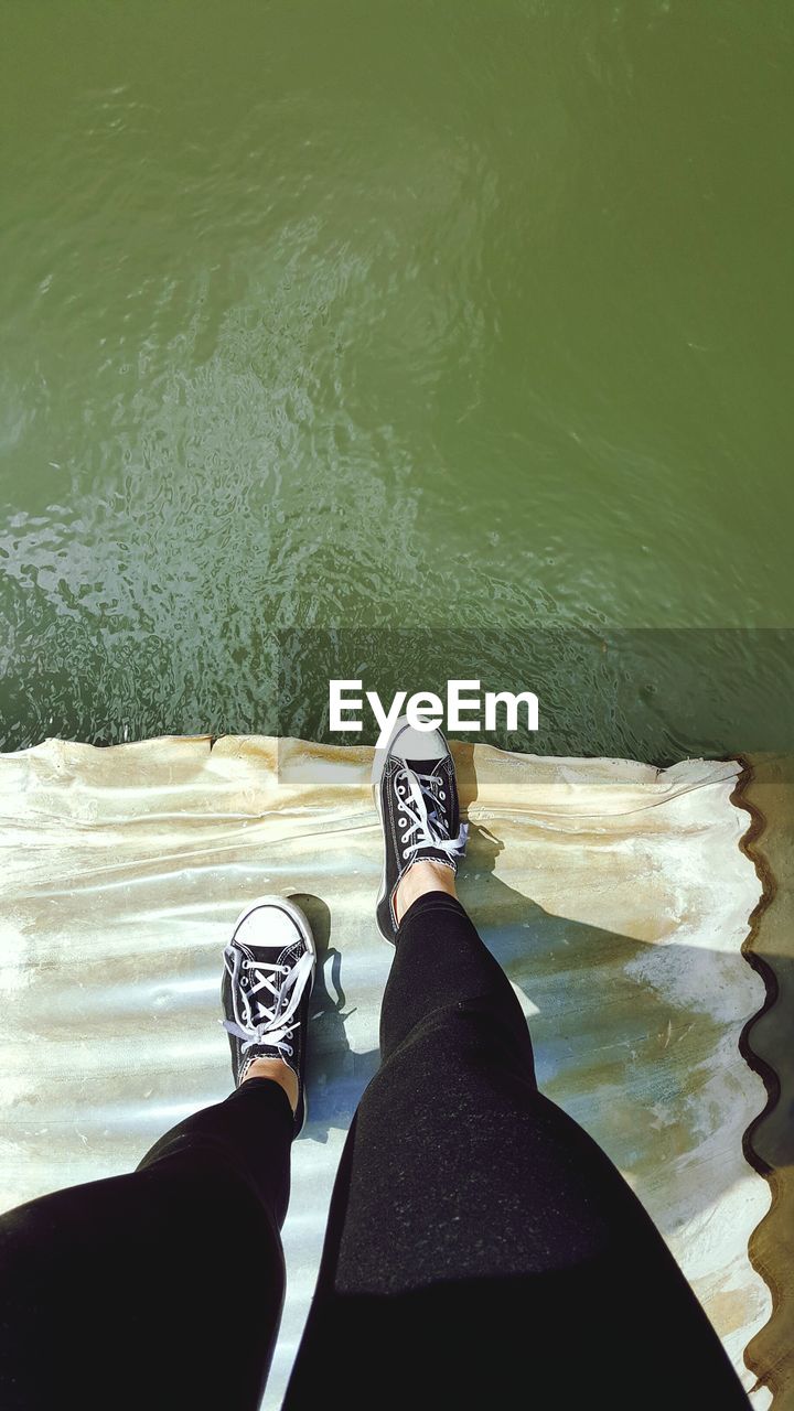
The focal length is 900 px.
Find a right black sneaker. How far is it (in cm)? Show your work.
Position in the image: (415, 811)
Opposite edges: (395, 941), (420, 730)
Size in pixels = √((420 - 395)² + (941 - 730)²) = 212 px
True size ≈ 23.8 cm
Distance = focal length × true size / size in pixels = 900 × 23.8 / 212 = 101.0 cm
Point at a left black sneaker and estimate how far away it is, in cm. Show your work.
Position in the image: (270, 989)
Opposite edges: (267, 896), (296, 1133)
Size in pixels = √((296 - 267)² + (1133 - 896)²) = 239 px
True size ≈ 24.7 cm
Distance = focal length × true size / size in pixels = 900 × 24.7 / 239 = 93.0 cm
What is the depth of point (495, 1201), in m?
0.561
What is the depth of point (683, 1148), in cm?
92.4
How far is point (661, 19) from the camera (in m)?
1.157
